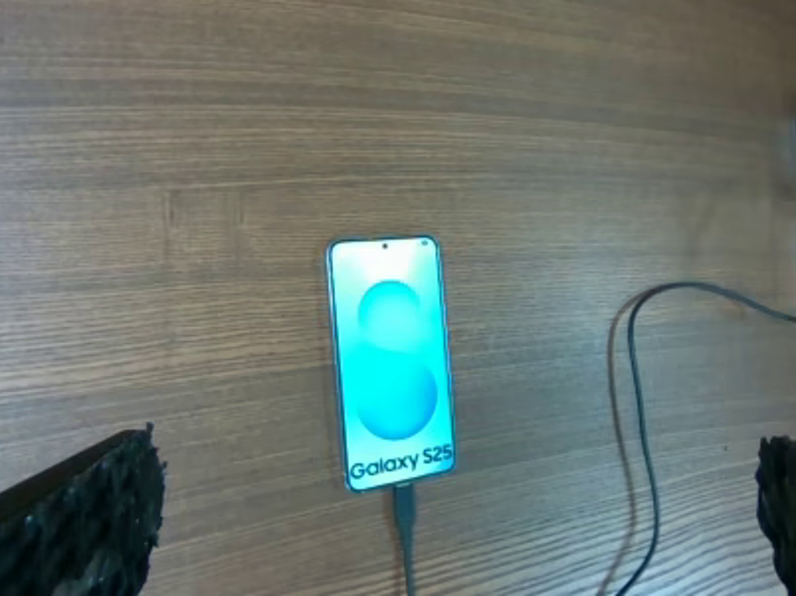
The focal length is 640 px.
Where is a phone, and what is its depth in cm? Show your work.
Location: (385, 282)
Edge pixels: (381, 240), (403, 481)
Size in pixels = sqrt((403 - 381)^2 + (481 - 240)^2) = 242 px
True size ≈ 14.3 cm
Depth = focal length * true size / size in pixels = 640 * 14.3 / 242 = 37.8 cm
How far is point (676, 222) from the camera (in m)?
0.51
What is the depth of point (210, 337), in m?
0.35
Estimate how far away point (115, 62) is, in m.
0.34
